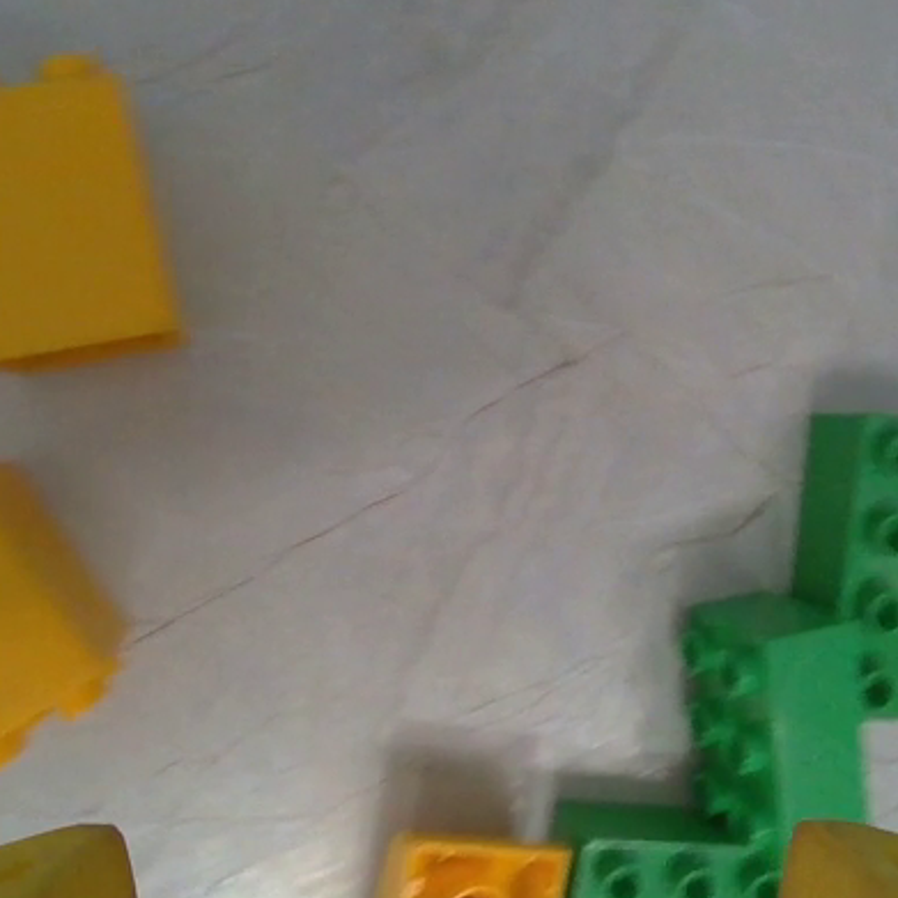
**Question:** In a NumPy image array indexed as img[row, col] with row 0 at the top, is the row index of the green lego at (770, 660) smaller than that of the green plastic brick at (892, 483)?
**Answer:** no

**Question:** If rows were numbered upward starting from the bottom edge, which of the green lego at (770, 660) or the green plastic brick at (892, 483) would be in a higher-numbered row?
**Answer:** the green plastic brick

